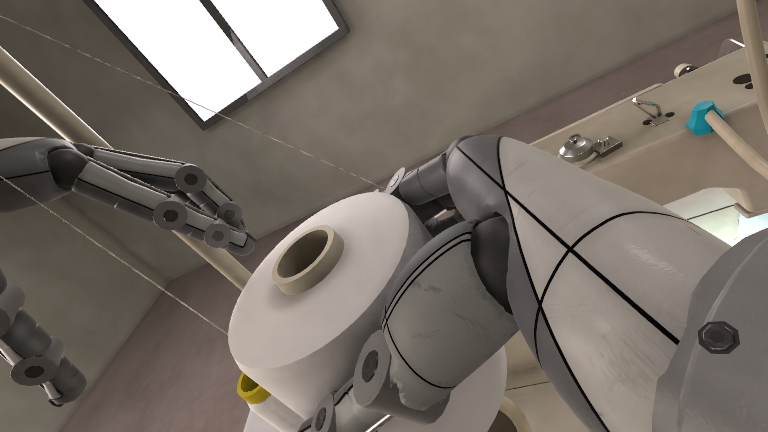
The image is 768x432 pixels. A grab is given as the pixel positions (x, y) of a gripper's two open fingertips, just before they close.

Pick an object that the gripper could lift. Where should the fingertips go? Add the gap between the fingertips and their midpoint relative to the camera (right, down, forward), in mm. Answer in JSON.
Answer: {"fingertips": [[262, 308], [356, 219]], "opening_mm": 56, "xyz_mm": [-33, 21, 162]}

